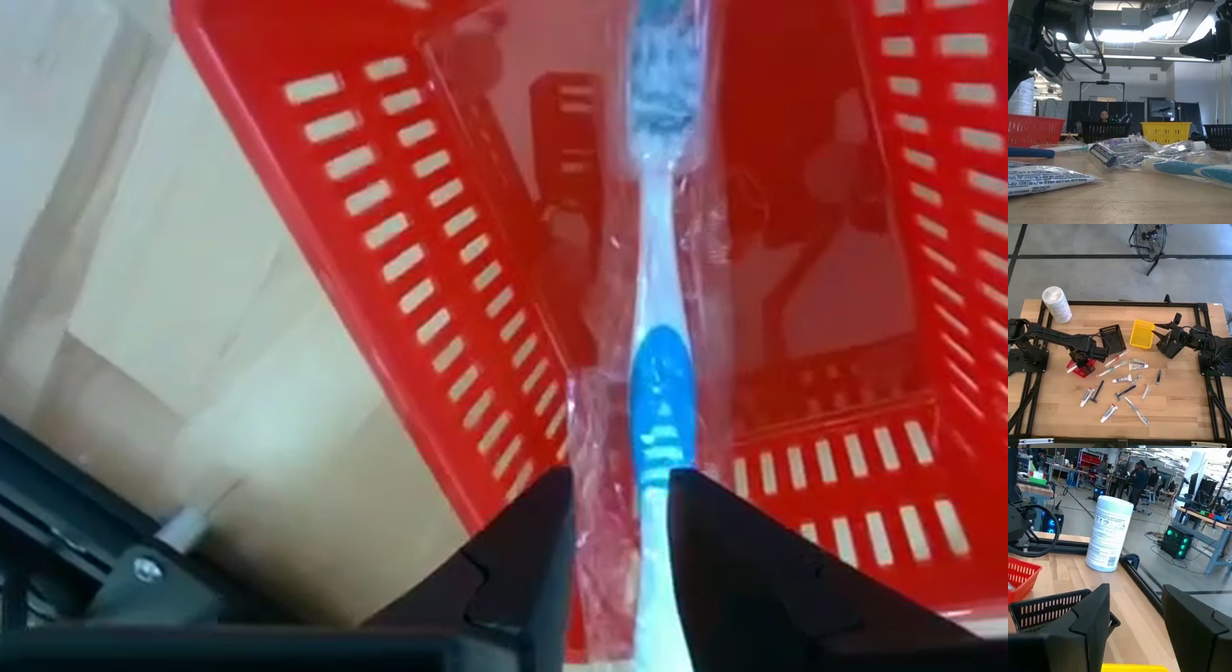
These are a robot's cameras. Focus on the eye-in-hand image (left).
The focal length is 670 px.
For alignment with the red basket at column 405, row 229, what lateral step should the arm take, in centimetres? Probably 4.1 centimetres left.
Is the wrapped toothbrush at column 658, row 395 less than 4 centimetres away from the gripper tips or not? Yes
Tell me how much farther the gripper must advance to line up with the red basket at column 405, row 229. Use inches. Close to 1.7 inches.
